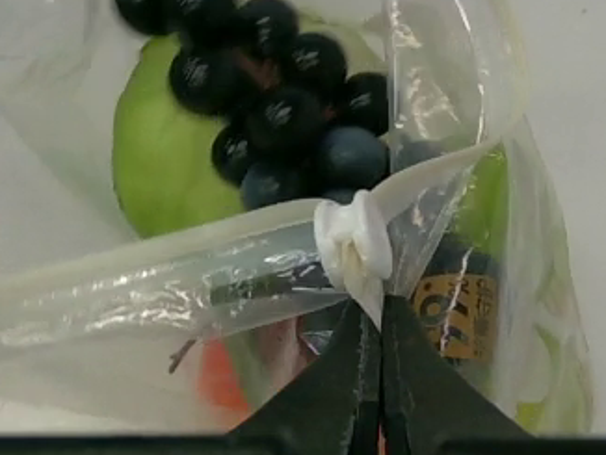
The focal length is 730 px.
more distant of the surface at x=339, y=433 / the surface at x=597, y=106 ... The surface at x=597, y=106
est. distance the surface at x=575, y=242 to the surface at x=47, y=179 ... 29.1 cm
the surface at x=575, y=242 distance from lens ... 39.3 cm
the surface at x=6, y=116 ↔ the surface at x=32, y=190 distance ... 5.2 cm
the surface at x=32, y=190 depth from viewpoint ... 40.5 cm
Distance (the surface at x=575, y=277, the surface at x=597, y=106) ... 13.8 cm
camera depth of the surface at x=6, y=116 ... 42.7 cm
